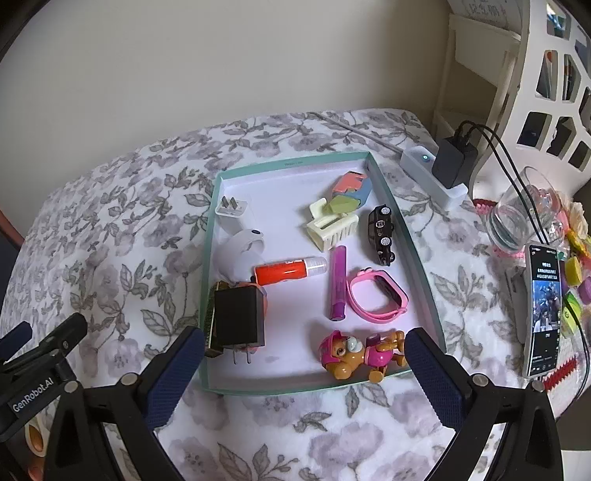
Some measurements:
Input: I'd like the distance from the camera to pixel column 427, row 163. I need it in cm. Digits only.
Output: 31.8
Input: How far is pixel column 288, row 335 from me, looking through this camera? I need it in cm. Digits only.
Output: 22.9
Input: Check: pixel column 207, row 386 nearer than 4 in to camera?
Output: nope
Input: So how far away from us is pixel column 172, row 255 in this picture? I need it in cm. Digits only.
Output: 30.7
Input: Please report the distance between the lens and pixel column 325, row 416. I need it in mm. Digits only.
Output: 180
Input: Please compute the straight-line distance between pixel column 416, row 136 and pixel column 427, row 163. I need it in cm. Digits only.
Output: 13.6
